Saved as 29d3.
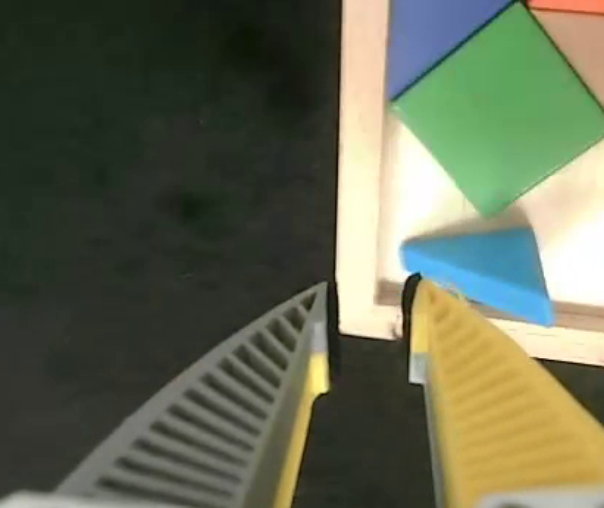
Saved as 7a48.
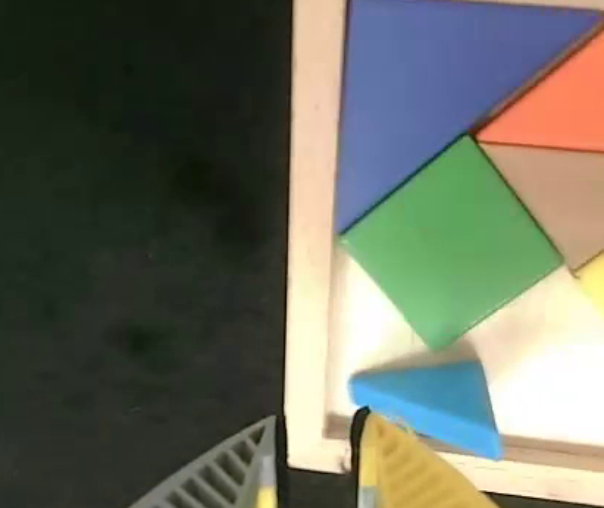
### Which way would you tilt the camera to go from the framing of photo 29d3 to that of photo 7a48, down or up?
up

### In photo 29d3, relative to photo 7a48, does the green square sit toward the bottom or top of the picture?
top

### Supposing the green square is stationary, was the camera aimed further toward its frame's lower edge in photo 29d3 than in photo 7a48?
yes

